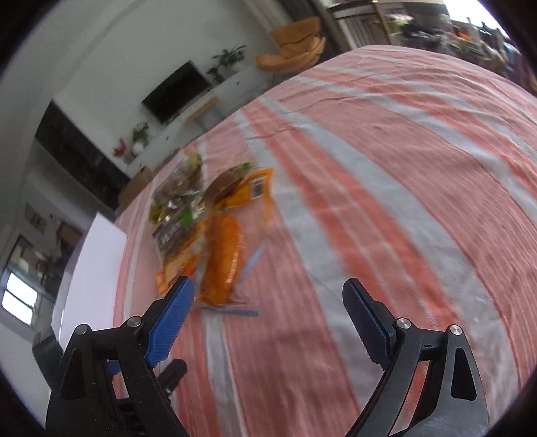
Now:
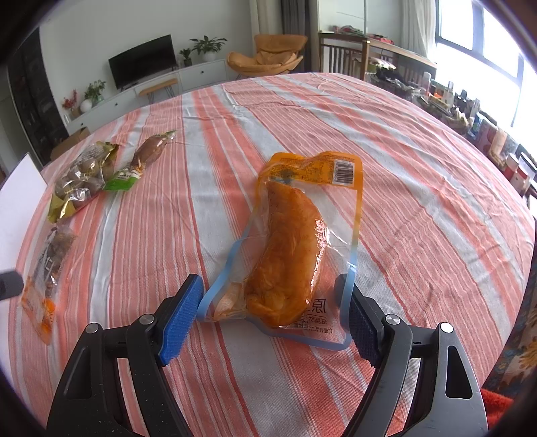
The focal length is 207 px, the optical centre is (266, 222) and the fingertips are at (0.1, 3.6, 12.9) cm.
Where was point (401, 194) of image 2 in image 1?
[476, 172]
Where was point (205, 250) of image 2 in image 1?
[311, 274]
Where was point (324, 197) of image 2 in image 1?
[409, 196]
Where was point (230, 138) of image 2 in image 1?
[300, 151]
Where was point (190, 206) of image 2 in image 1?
[285, 233]
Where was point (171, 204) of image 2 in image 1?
[266, 235]
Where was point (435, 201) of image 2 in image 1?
[506, 170]
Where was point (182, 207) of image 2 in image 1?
[278, 236]
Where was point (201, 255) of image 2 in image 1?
[309, 280]
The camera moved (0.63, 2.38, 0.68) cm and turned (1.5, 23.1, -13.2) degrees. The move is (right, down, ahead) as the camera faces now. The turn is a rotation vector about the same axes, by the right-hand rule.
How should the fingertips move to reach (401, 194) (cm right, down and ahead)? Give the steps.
Same point in image 1: (476, 172)
Lens distortion: too large to triangulate
Depth ≈ 16.6 cm
Right of the camera ≈ 12.9 cm
Down from the camera ≈ -2.7 cm
Offset = (right, down, depth) - fingertips = (12.9, -2.7, 16.6) - (0.1, 3.6, 12.9) = (12.8, -6.3, 3.7) cm
Between the fingers? no
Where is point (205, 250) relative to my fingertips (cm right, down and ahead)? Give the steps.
Same point in image 1: (311, 274)
Lens distortion: too large to triangulate
Depth ≈ 14.4 cm
Right of the camera ≈ -4.4 cm
Down from the camera ≈ 2.0 cm
Offset = (right, down, depth) - fingertips = (-4.4, 2.0, 14.4) - (0.1, 3.6, 12.9) = (-4.5, -1.6, 1.5) cm
Between the fingers? no
